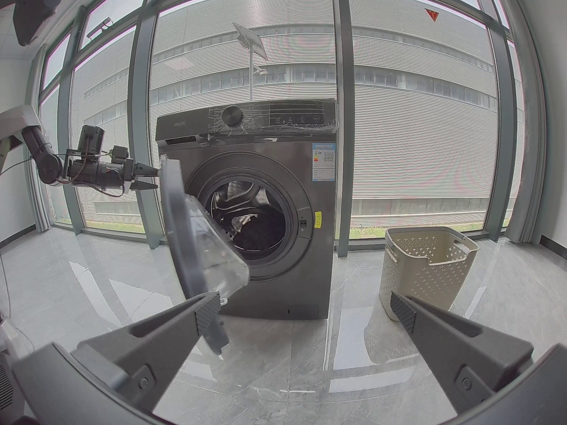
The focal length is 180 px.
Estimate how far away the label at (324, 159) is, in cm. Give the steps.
Real span ≈ 10.8 cm
Edge pixels: (324, 143), (324, 181)
Span in pixels = 181 - 143 = 38 px
Distance from the camera = focal length * real span / span in pixels = 180 * 10.8 / 38 = 51.2 cm
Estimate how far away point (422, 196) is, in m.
1.18
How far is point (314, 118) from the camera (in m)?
0.47
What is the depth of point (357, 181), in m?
1.15
